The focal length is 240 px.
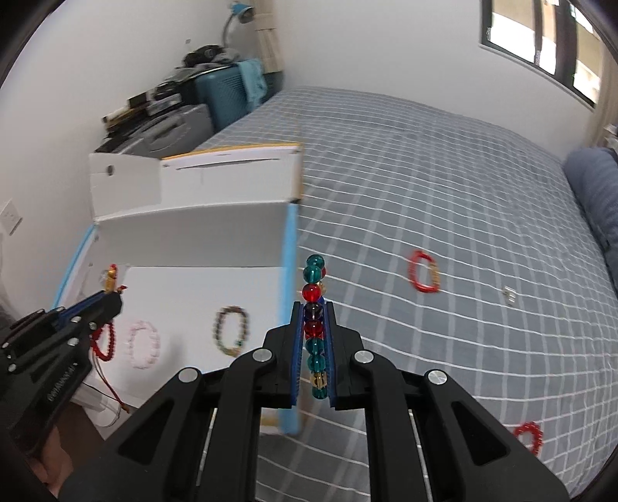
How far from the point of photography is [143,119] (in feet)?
2.010

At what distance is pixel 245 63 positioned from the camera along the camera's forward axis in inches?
31.37

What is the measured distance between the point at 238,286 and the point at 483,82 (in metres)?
1.216

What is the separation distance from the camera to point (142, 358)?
0.795ft

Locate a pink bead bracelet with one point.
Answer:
(143, 345)

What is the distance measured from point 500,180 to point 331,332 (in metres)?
0.779

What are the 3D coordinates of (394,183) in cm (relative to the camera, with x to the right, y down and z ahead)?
(18.2, -15.8, 51.7)

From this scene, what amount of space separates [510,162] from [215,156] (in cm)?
96.9

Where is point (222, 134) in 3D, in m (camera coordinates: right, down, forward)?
(-0.349, -0.437, 0.767)

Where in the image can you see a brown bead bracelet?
[230, 335]

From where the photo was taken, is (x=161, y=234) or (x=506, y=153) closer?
(x=161, y=234)

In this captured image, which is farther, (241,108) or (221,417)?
(241,108)

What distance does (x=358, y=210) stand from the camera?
1.444 feet

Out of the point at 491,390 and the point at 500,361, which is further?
the point at 500,361

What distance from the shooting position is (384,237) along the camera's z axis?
38.6 cm

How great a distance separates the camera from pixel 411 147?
660mm

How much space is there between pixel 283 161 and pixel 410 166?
34.6 centimetres

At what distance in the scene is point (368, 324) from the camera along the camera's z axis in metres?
0.284

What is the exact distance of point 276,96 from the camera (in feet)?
3.208

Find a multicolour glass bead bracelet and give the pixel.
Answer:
(314,301)

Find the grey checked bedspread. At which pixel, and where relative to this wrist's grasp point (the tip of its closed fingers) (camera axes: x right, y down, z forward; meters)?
(444, 193), offset (0.307, -0.175, 0.368)

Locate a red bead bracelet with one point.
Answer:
(528, 434)
